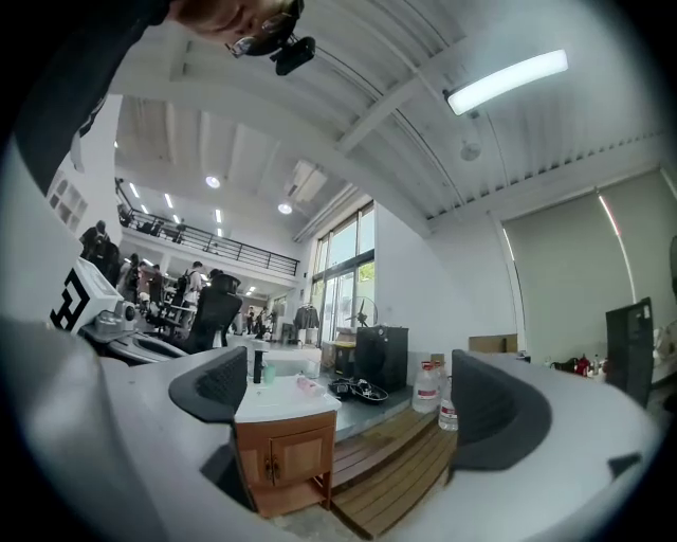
What's the distance to pixel (246, 178) from the camera position? Give it in metres. 5.66 metres.
What depth does the camera see pixel (264, 212) at? Give it in metres. 7.53 metres.
what is distance of pixel (366, 389) to the camera
Give it in metres. 1.69 metres.
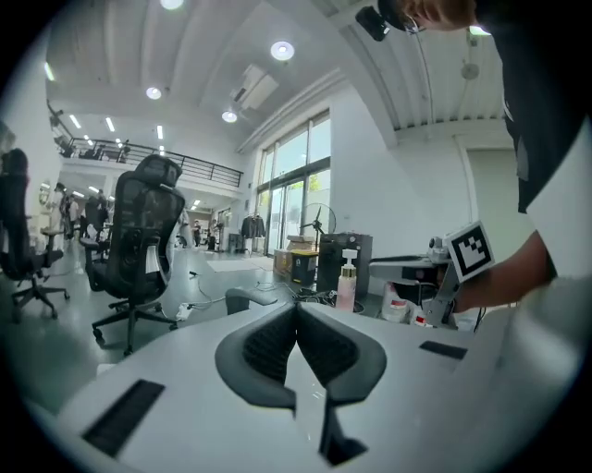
What's the distance to pixel (376, 182) from the camera position? Give it in metres. 2.24 metres.
What depth does the camera see pixel (185, 224) at? Give it in metres. 2.05 metres.
what is distance of pixel (269, 216) to the camera
Give it in metres. 5.27 metres.
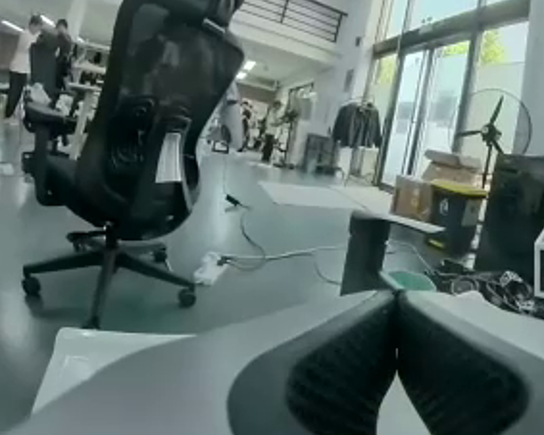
What's the distance to pixel (493, 102) from the camera position? Give it in metres. 2.52 metres.
What depth does the camera see pixel (177, 106) at? Give it in metres. 0.98 metres.
what is distance of pixel (273, 51) to the camera
Give it in metres. 6.36 metres.
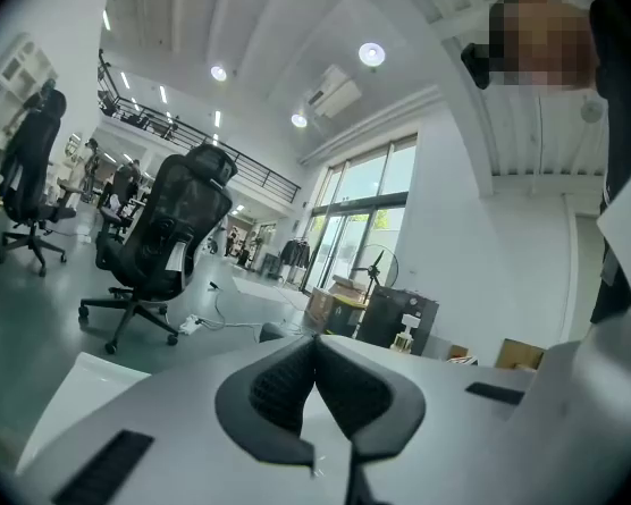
What's the distance to pixel (250, 238) from the camera position? Give it in metres. 7.86 metres.
What depth does the camera see pixel (216, 279) at? Give it in metres. 2.89 metres.
what is distance of pixel (395, 221) to the camera
Give it in metres. 3.42 metres.
